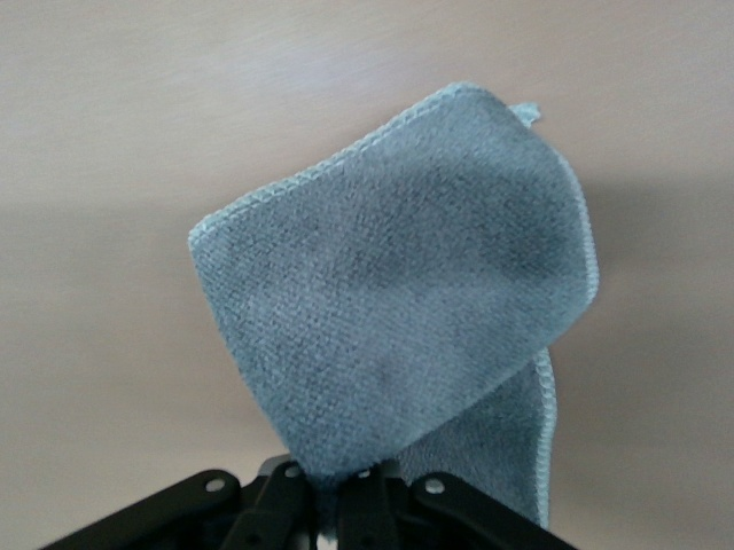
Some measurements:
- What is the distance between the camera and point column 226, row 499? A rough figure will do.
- 0.11 meters
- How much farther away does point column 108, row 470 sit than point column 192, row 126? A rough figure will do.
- 0.05 meters
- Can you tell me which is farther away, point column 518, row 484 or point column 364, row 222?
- point column 518, row 484
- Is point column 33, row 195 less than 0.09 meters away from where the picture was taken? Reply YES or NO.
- NO
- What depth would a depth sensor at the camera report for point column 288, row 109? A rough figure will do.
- 0.16 meters
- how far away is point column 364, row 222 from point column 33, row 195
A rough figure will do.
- 0.14 meters
